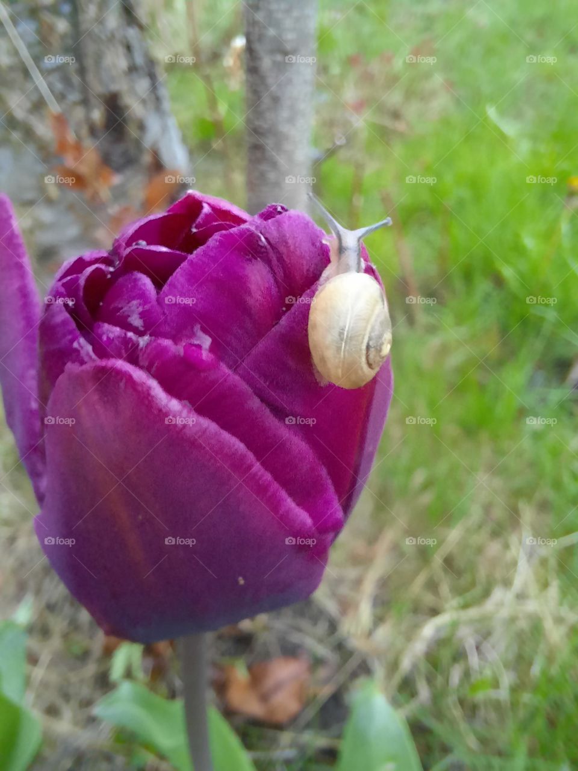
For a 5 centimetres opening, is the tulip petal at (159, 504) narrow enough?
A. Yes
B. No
A
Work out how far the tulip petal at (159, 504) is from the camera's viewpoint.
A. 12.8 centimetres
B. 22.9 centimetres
A
